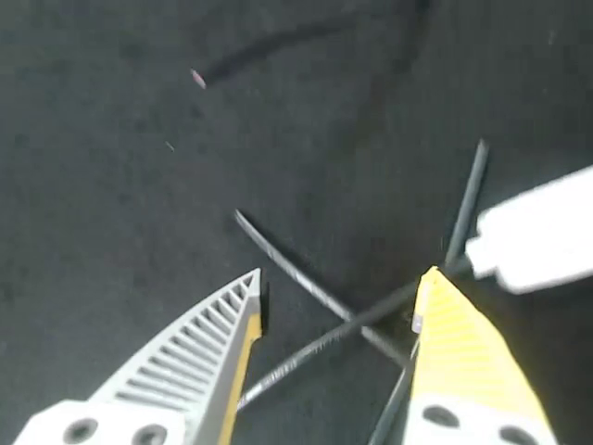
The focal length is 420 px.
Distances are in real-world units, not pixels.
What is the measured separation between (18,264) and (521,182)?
222mm

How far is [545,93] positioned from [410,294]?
95 mm

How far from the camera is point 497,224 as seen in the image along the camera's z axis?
14.9 centimetres

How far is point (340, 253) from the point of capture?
173mm

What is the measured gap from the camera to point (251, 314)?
0.368 ft

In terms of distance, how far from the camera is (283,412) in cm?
16.9

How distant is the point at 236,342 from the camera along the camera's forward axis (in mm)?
101

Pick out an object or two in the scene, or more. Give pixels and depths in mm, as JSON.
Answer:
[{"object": "socket", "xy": [537, 241], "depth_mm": 142}]

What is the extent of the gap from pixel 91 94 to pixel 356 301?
154 mm

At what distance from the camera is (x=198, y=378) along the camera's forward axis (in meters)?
0.086

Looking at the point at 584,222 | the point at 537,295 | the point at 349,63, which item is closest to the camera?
the point at 584,222

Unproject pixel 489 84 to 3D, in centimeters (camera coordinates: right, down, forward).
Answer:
(8.2, -5.3, 17.0)

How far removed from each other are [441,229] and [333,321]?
57 millimetres

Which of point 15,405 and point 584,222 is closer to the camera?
point 584,222

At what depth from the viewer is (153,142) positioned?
192 millimetres

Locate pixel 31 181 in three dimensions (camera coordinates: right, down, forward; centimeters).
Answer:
(-12.0, -1.7, 20.0)

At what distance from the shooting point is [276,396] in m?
0.170
